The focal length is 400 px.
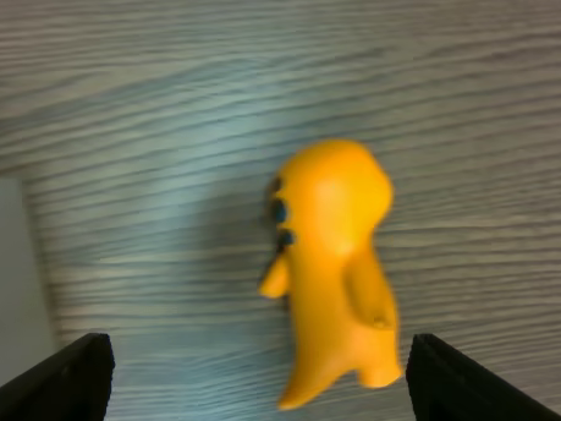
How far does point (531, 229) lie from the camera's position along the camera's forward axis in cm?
28.5

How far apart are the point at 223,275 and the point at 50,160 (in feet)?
0.437

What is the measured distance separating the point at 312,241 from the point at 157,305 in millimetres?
119

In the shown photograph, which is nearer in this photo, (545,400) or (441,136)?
(441,136)

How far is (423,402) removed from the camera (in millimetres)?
88

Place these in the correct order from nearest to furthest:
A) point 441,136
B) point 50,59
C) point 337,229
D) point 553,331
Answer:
1. point 337,229
2. point 50,59
3. point 441,136
4. point 553,331

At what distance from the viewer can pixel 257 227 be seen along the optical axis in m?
0.262

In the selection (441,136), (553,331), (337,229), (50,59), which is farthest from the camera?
(553,331)

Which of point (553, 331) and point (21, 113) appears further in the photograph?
point (553, 331)

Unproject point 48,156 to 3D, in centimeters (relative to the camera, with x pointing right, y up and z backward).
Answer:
(-14.8, 3.5, -24.2)

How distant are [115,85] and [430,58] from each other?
0.673ft

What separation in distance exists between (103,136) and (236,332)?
155 mm

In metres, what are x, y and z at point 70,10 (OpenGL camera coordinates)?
(-0.131, 0.125, -0.237)

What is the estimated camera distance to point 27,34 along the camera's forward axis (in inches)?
9.24

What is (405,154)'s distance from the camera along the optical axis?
270mm

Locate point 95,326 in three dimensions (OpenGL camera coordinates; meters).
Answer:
(-0.123, -0.077, -0.254)

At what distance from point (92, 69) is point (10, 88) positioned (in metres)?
0.053

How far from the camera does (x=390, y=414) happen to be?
28.4cm

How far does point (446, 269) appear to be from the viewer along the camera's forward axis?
28.1cm

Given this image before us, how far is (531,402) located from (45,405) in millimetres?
80

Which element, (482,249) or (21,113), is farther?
(482,249)

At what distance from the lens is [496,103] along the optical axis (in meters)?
0.275

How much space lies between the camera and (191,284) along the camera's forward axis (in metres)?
0.260
